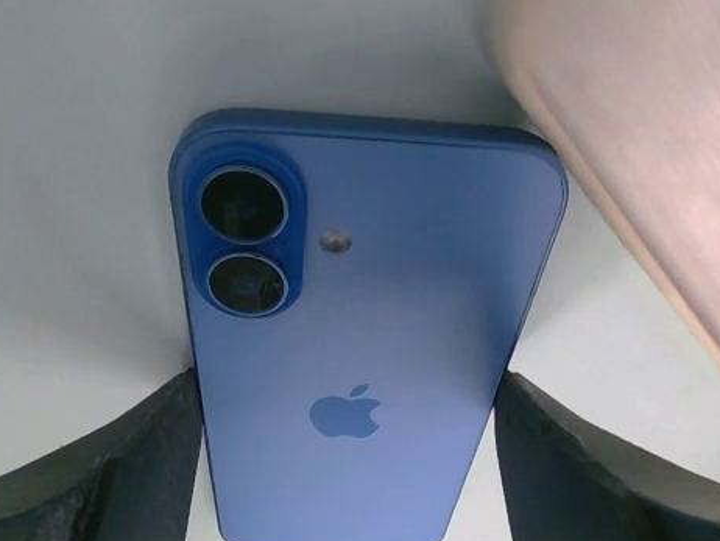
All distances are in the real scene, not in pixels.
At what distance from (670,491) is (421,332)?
0.204ft

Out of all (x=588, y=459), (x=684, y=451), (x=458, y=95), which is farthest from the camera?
(x=684, y=451)

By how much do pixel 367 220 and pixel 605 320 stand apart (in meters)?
0.076

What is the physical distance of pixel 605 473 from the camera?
0.084 meters

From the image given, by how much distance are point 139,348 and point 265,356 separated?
3.1 cm

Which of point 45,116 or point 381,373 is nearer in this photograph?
point 45,116

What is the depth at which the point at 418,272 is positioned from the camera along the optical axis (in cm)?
11.9

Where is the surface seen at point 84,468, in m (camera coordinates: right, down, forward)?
(-0.040, 0.029, 0.087)

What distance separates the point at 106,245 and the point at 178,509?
54 mm

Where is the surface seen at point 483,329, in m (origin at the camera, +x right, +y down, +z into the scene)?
(0.026, 0.013, 0.130)

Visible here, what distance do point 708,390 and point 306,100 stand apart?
149 mm

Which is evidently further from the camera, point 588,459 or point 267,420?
point 267,420

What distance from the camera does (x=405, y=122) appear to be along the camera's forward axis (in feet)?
0.355

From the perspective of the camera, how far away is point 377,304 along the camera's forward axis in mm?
123

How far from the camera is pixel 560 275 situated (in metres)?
0.141

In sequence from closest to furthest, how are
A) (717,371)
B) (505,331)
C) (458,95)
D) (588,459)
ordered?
1. (588,459)
2. (458,95)
3. (505,331)
4. (717,371)

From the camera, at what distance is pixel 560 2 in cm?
10.1

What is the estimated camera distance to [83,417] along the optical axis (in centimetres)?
14.9

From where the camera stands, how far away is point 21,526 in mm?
64

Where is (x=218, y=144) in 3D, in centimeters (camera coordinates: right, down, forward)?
(-2.3, -2.0, 10.0)

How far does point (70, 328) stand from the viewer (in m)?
0.131

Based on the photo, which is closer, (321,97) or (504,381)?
(321,97)
